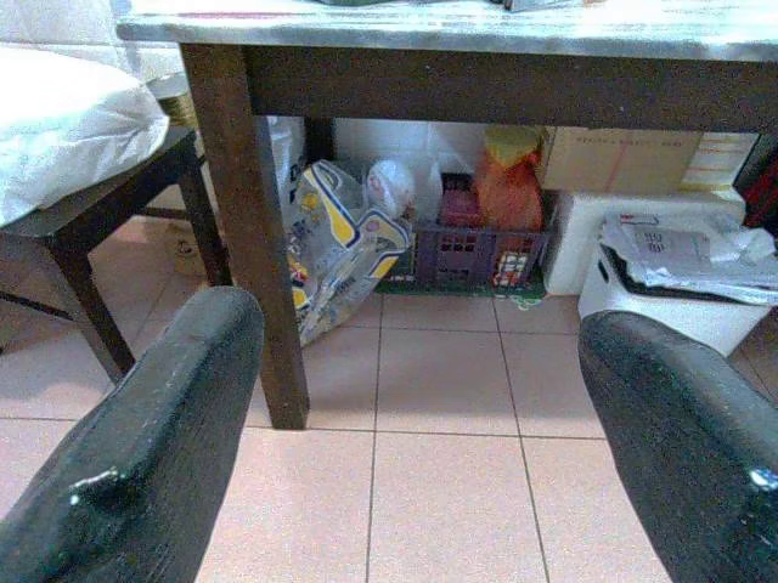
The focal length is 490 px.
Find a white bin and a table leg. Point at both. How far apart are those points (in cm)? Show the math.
White bin: pixel (720, 324), depth ≈ 93.2 cm
Table leg: pixel (244, 179), depth ≈ 54.5 cm
Difference in the image plane ≈ 80.6 cm
Depth difference = 93.2 - 54.5 = 38.7 cm
Total distance = √(difference in the image plane² + depth difference²) = √(80.6² + 38.7²) = 89.4 cm
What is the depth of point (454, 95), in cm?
48.1
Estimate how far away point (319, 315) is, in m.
0.96
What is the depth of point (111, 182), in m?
0.74
